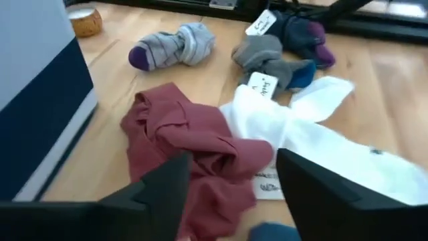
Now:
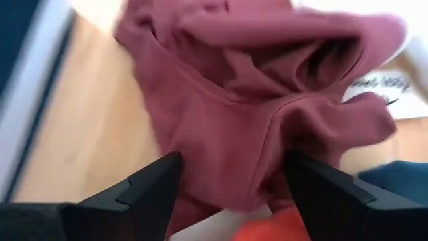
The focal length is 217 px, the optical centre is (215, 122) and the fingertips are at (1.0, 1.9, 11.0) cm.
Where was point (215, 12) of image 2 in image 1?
[180, 127]
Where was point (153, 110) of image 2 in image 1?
[136, 176]
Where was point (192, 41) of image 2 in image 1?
[166, 142]
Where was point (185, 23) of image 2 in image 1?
[163, 133]
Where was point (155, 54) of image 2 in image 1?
[144, 144]
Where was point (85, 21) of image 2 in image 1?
[104, 111]
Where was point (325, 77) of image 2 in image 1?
[225, 171]
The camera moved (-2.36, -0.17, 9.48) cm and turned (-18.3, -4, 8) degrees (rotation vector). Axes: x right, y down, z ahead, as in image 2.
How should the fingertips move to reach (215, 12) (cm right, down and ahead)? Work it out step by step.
In image 1: (180, 127)
Lens distortion: small
Without the rotation = (180, 127) rotated by (18.3, 4, -8) degrees = (190, 60)
Disparity in y = 60 - 12 = 48 px
Pixels from centre = 60 - 122 = -62 px
Depth = (focal length * move down - pixels from centre * move ahead) / disparity = (217 * (-0.17) - (-62) * 9.48) / 48 = (-36.89 - (-587.76)) / 48 = 550.87 / 48 = 11.5 cm
Right of the camera = (x - centre x) * depth / focal length = (215 - 215) * 11.5 / 217 = 0.0 cm
Down from the camera = (y - centre y) * depth / focal length = (12 - 122) * 11.5 / 217 = -5.8 cm
From the fingertips = (right, down, depth) - fingertips = (0.0, -5.8, 11.5) - (1.0, 1.9, 11.0) = (-1.0, -7.7, 0.5) cm
Between the fingers? no
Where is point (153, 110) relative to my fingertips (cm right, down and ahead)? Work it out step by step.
In image 1: (136, 176)
Lens distortion: small
Without the rotation = (136, 176) rotated by (18.3, 4, -8) degrees = (158, 114)
Disparity in x = 158 - 153 = 5 px, too small to triangulate
Estimated depth: about 13.1 cm
Right of the camera = (x - centre x) * depth / focal length = (153 - 215) * 13.1 / 217 = -3.7 cm
Down from the camera = (y - centre y) * depth / focal length = (110 - 122) * 13.1 / 217 = -0.7 cm
From the fingertips = (right, down, depth) - fingertips = (-3.7, -0.7, 13.1) - (1.0, 1.9, 11.0) = (-4.7, -2.6, 2.1) cm
Between the fingers? no
